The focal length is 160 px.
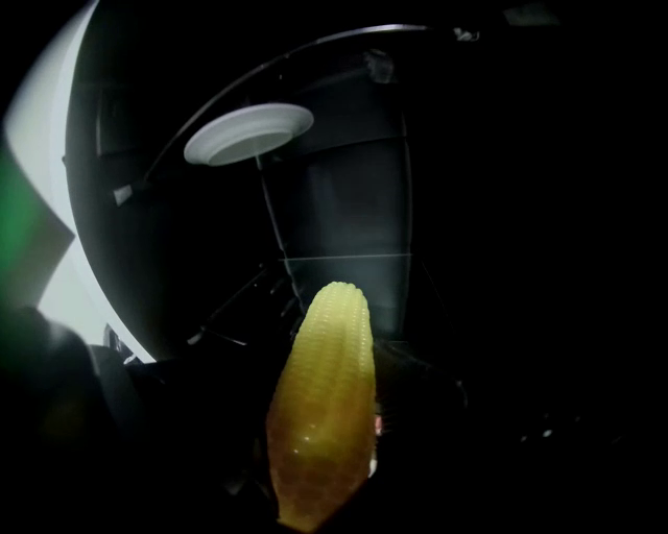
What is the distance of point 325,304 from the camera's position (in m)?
0.11

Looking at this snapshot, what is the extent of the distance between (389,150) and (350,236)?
169 millimetres

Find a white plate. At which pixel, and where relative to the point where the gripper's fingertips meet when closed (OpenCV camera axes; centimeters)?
[248,134], offset (-8.5, -19.4, 2.2)

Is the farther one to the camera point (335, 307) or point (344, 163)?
point (344, 163)

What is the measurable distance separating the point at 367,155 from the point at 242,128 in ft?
0.64

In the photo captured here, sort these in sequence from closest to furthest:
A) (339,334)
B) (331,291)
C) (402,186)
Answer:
(339,334) < (331,291) < (402,186)

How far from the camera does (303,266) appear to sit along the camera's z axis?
0.36 m

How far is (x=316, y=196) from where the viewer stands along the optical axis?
0.29 m

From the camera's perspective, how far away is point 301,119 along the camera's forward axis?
0.462ft

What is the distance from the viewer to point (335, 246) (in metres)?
0.32

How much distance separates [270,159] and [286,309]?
343 mm

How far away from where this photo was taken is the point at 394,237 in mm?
283

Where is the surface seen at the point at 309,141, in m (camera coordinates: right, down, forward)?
(-0.045, -0.223, 0.242)

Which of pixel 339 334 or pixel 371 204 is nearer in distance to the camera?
pixel 339 334

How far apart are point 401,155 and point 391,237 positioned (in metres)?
0.14

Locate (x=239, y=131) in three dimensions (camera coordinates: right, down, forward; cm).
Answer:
(-10.1, -14.1, 12.2)

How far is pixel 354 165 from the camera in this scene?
0.804ft

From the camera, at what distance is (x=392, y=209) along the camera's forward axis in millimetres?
262
